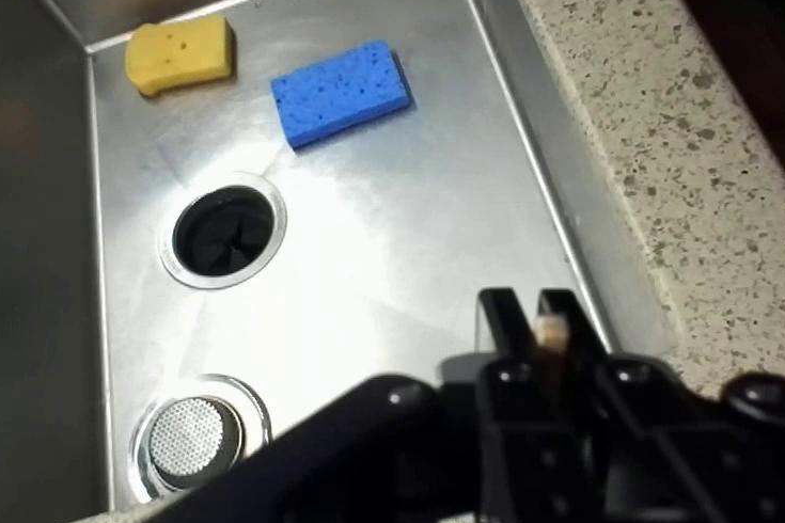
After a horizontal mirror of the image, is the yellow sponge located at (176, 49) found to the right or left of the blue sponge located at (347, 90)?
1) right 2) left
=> 1
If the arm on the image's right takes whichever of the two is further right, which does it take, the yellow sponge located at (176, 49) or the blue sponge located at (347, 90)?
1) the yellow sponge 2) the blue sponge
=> 2
